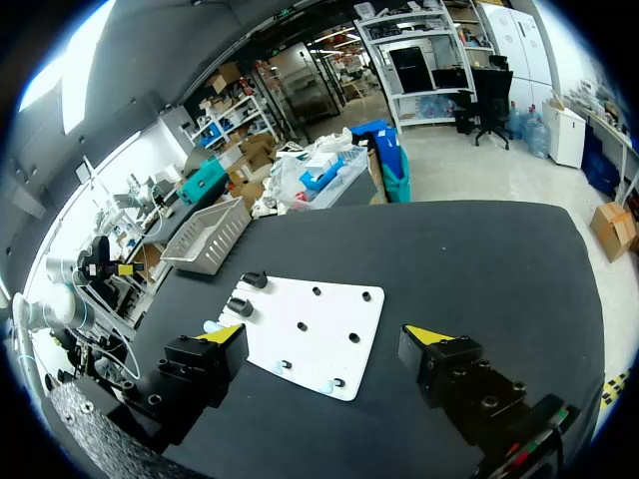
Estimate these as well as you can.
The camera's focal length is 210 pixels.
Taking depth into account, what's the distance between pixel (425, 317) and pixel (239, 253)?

0.455 meters

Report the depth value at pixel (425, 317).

0.234 meters

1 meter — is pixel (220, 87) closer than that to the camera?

no

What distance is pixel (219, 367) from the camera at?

0.073 meters

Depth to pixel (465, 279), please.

0.239 meters

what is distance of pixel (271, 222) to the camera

0.555 meters

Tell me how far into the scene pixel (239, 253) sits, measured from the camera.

0.516 meters

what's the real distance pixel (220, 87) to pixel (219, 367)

4.152 meters

